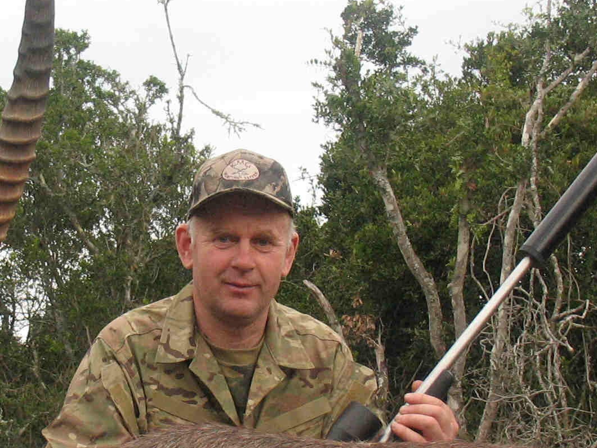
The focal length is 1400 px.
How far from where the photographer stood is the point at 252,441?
208 inches

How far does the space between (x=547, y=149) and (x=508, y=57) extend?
2.69 metres

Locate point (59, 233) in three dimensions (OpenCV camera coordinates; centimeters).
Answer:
(-297, 11, 1733)

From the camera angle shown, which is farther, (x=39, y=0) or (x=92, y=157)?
(x=92, y=157)

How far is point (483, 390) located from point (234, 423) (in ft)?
22.4

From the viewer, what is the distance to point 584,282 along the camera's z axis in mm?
14590

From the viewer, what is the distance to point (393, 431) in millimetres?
6520

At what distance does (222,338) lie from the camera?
7242mm

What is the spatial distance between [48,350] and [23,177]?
11637 millimetres

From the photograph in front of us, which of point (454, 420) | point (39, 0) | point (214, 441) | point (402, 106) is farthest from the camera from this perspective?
point (402, 106)

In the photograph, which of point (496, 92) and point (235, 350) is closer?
point (235, 350)

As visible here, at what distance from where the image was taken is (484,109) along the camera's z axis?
48.3 feet

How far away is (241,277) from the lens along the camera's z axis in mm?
7008

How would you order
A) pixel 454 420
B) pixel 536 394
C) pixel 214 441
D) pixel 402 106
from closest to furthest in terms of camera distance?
pixel 214 441
pixel 454 420
pixel 536 394
pixel 402 106

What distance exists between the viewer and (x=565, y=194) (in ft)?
24.5

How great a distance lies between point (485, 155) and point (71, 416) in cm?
800

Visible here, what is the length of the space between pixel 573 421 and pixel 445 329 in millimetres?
2338

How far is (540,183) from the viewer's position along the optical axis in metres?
13.9

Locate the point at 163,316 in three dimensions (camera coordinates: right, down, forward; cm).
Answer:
(-71, 49, 733)

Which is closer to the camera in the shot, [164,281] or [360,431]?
[360,431]

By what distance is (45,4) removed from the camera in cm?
393

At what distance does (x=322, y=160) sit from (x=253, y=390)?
1037cm

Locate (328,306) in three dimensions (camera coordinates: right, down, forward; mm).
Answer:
(303, 850, 14382)
